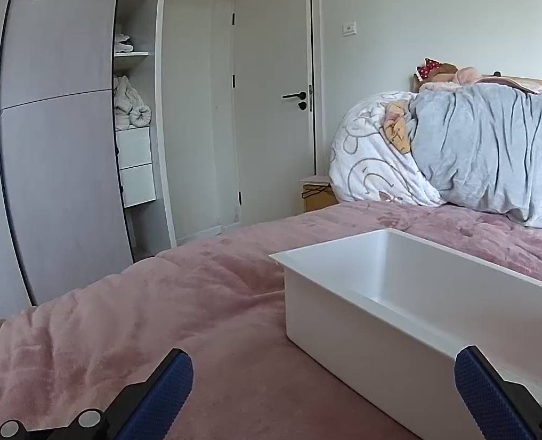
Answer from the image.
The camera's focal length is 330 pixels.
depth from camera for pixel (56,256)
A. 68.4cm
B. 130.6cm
B

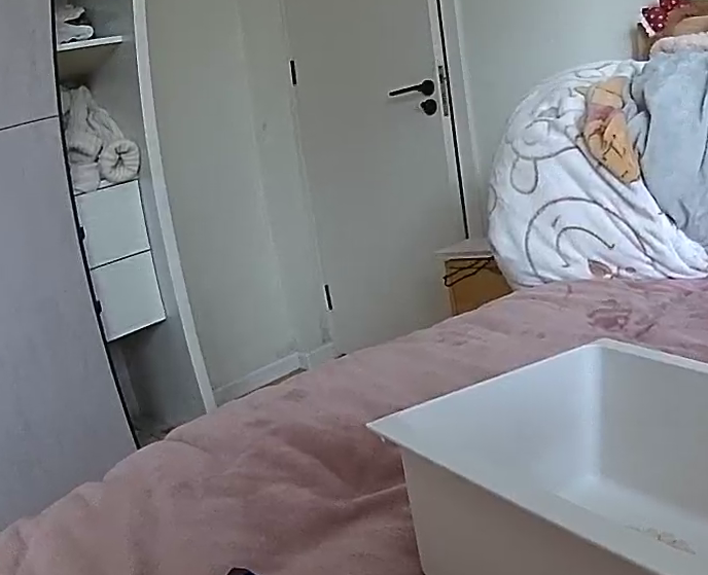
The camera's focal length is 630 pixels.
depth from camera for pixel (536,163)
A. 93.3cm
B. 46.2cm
A

